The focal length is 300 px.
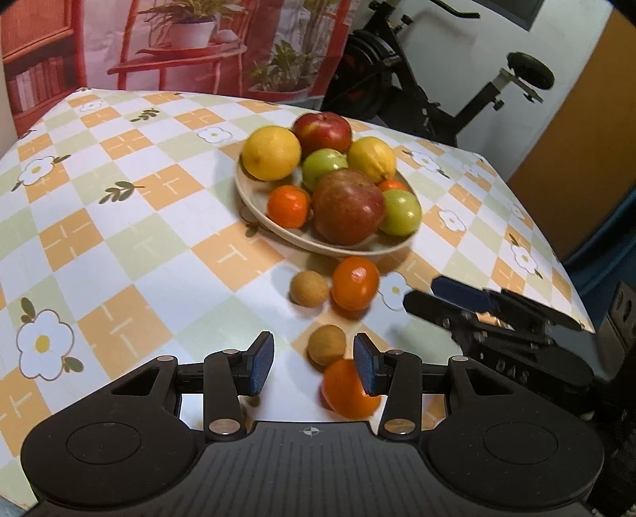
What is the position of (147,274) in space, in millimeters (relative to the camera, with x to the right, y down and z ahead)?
(-125, 3, 202)

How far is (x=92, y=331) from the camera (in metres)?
0.16

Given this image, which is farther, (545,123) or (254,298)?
(545,123)

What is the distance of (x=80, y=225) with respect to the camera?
0.674 feet

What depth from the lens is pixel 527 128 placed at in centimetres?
99.3

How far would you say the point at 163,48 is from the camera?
55.8cm

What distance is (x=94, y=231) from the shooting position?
0.679ft

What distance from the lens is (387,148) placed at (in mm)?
300

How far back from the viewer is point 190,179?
0.27 meters

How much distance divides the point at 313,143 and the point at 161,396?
28.5 centimetres

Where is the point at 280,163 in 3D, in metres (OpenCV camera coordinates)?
(-0.029, -0.098, 0.263)

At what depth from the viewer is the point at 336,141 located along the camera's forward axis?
294 mm

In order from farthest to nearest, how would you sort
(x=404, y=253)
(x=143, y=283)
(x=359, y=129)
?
(x=359, y=129) → (x=404, y=253) → (x=143, y=283)

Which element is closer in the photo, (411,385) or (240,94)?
(411,385)

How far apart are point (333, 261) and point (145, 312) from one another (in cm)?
15.9

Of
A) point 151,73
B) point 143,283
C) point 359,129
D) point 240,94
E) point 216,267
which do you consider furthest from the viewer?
point 240,94

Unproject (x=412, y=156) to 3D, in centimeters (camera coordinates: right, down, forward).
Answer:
(16.1, -18.0, 43.4)

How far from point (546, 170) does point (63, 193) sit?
3.426 ft

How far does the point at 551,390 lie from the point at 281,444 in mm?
153

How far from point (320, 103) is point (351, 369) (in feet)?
4.48

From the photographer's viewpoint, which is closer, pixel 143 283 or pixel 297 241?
pixel 143 283

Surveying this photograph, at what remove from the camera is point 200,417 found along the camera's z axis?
0.508 ft

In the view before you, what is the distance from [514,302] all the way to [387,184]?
172mm
